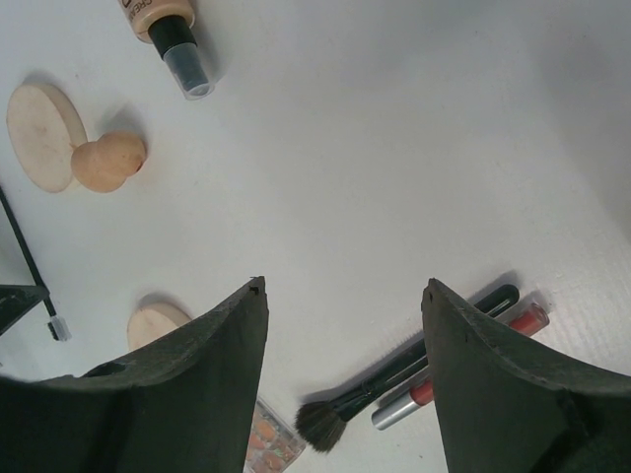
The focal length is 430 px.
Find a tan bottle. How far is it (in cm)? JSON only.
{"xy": [162, 19], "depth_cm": 23.9}
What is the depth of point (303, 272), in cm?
27.8
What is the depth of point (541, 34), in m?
0.181
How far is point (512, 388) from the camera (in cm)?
7.0
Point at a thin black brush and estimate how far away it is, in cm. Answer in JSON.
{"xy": [323, 416], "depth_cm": 29.2}
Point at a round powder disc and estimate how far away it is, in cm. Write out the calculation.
Location: (45, 127)
Edges: (29, 84), (66, 187)
Size in the image = √((66 − 29)² + (187 − 84)²) = 109 px
Real size ≈ 8.4 cm
Distance = focal length × real size / size in the image = 430 × 8.4 / 109 = 33.1 cm
